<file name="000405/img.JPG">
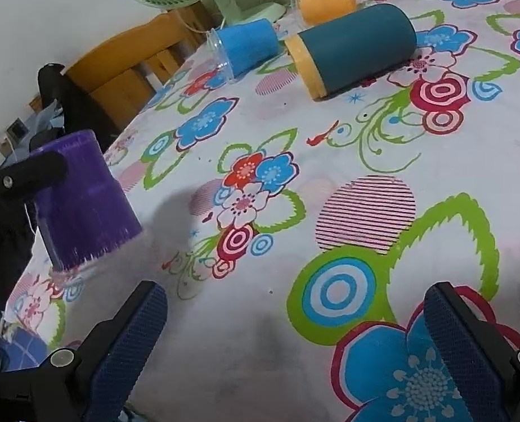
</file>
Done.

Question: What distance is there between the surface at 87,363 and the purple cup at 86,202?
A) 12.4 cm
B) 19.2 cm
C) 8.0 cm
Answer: A)

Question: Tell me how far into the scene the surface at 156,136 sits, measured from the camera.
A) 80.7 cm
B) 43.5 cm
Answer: B)

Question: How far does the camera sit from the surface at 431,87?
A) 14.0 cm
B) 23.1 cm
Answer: B)

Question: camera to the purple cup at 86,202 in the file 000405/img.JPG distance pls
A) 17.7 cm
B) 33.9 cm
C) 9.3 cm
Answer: A)

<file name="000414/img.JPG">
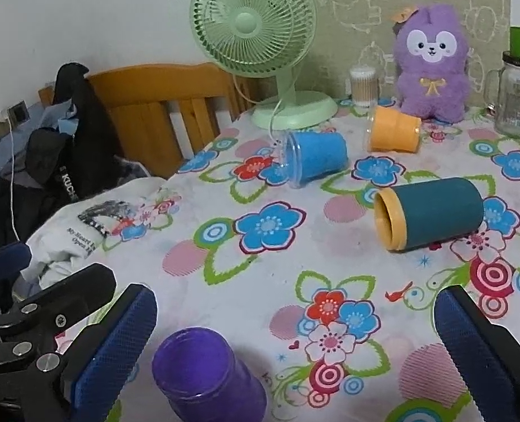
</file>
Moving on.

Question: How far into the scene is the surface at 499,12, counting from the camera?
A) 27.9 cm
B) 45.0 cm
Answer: B)

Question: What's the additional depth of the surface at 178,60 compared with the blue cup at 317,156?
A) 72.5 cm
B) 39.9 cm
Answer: B)

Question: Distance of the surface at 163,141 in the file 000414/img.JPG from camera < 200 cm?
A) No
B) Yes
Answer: B)

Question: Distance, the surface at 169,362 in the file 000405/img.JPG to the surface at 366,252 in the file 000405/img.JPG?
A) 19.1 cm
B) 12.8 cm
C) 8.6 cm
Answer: B)

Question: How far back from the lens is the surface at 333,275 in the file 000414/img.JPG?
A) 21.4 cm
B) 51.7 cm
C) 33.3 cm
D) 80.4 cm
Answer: C)

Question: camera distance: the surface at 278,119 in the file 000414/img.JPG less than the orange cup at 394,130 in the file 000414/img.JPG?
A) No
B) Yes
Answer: A)

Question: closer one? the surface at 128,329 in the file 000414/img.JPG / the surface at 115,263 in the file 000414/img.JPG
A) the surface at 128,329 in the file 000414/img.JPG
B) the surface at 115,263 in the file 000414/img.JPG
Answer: A)

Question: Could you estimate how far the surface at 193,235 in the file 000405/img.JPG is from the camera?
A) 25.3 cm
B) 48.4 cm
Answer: A)

